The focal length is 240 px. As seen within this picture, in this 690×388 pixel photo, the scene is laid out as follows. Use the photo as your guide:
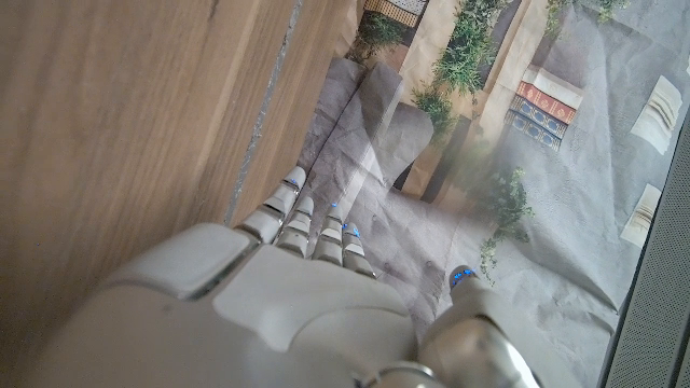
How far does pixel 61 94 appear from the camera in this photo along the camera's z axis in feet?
0.296

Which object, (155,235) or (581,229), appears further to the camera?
(581,229)

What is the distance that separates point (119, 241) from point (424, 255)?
0.510 metres

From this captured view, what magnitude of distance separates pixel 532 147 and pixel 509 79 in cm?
14.7

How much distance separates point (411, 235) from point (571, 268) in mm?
374

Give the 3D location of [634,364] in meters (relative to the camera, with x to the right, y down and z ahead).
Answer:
(1.260, 0.662, 1.068)

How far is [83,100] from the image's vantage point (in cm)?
9.8

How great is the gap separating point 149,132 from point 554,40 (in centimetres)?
74.3

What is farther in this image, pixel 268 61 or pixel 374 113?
pixel 374 113

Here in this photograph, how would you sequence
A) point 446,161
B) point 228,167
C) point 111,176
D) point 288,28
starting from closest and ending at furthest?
point 111,176, point 228,167, point 288,28, point 446,161

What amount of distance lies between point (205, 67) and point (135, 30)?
52mm

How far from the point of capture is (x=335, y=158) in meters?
0.529

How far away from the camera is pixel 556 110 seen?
534mm

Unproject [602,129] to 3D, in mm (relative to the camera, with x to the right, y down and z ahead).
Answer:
(566, -150, 540)

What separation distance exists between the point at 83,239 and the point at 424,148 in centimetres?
51.8

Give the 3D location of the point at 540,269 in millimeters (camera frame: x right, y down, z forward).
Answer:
(450, 147, 567)

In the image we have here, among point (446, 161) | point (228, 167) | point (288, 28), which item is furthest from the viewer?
point (446, 161)

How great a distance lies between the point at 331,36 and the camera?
450 mm

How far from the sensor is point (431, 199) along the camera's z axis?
21.71 inches

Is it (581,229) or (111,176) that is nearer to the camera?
(111,176)

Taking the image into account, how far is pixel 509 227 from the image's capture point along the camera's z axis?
54.0 centimetres

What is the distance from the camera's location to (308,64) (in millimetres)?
372

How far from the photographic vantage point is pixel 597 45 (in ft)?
1.736
